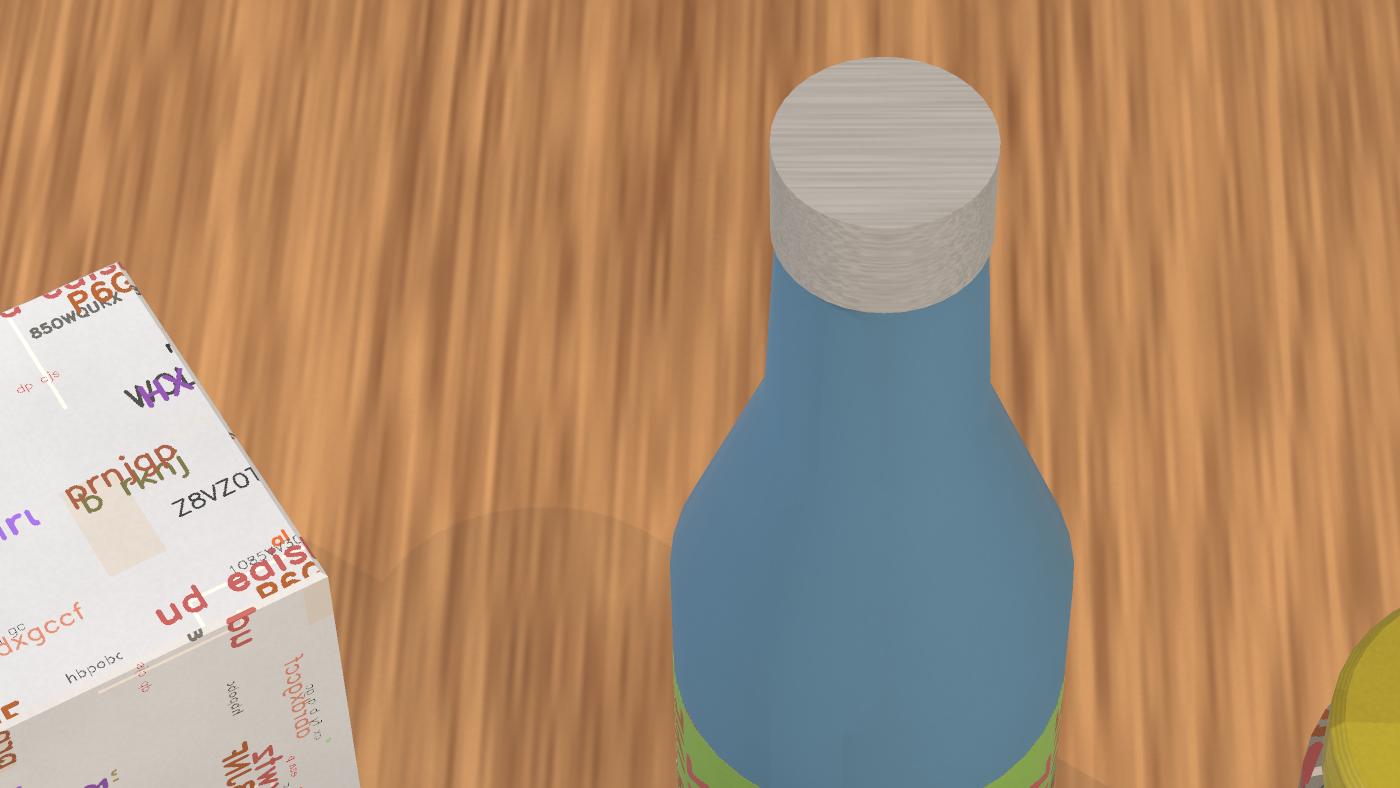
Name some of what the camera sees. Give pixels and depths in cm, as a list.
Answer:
- bottle (874, 478): 54.2 cm

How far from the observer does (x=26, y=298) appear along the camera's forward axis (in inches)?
31.46

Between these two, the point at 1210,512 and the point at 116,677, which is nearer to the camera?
the point at 116,677

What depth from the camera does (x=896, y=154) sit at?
51.0 centimetres

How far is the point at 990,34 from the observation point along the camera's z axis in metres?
0.841

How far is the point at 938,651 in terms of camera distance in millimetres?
560

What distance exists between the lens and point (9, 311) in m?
0.591

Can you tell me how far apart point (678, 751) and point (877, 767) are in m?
0.050

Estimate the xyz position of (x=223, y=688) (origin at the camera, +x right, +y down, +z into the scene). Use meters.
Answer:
(-0.069, 0.042, 0.566)

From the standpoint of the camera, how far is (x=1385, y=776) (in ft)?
1.876

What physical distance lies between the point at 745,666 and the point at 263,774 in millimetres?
76

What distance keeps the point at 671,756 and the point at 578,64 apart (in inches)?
6.95

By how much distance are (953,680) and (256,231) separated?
0.287 m

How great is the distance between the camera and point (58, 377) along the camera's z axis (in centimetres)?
58.3

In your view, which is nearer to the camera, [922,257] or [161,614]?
[922,257]

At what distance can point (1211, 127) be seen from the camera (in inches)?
32.41

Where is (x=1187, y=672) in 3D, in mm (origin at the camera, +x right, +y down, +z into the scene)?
(91, 52, 738)

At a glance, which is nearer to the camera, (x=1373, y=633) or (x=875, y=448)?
(x=875, y=448)
